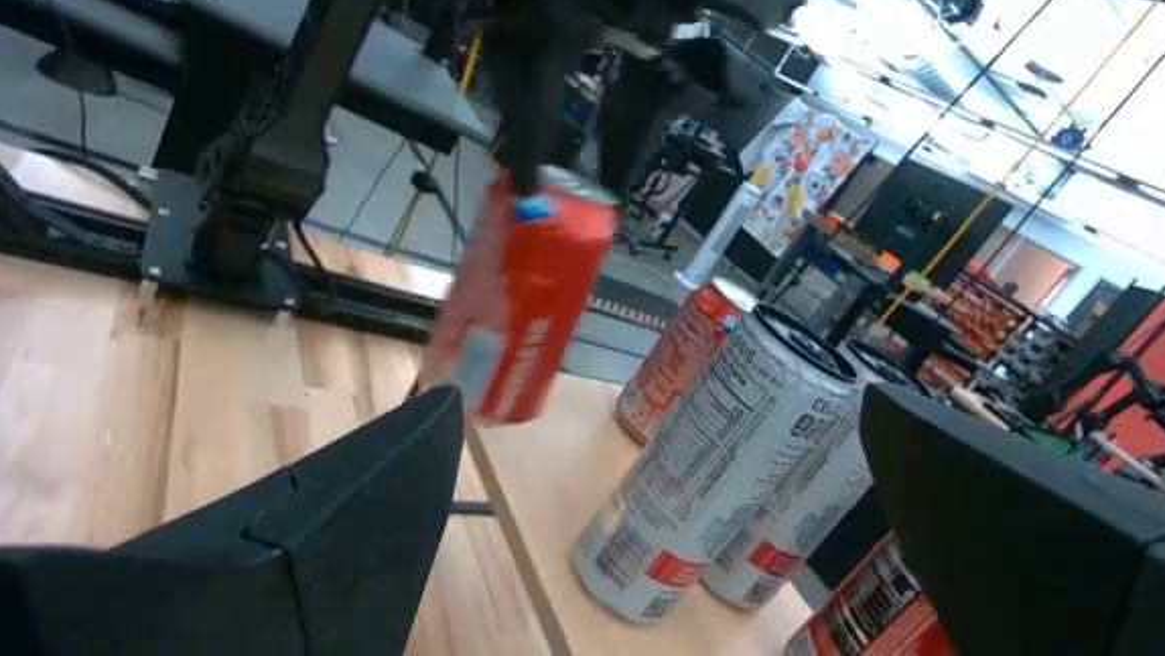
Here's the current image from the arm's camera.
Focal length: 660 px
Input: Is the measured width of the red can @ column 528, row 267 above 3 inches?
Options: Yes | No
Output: No
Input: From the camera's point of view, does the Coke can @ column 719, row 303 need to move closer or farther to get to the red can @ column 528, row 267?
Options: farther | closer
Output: closer
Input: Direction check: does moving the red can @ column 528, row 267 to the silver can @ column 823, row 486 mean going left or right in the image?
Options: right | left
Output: right
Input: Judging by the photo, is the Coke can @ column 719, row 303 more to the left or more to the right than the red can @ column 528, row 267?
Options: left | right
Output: right
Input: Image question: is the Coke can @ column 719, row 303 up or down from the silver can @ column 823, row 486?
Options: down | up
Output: up
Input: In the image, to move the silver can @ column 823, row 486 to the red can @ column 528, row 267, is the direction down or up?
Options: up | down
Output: up
